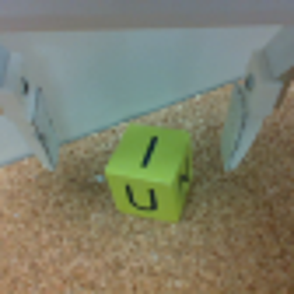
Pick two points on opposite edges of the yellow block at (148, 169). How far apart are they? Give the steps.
True size: about 4.2 cm
Opposite edges: (148, 127), (148, 215)
Size in pixels = 215 - 127 = 88 px
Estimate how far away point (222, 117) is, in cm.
22.1
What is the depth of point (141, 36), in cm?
23.0
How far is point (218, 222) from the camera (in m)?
0.18
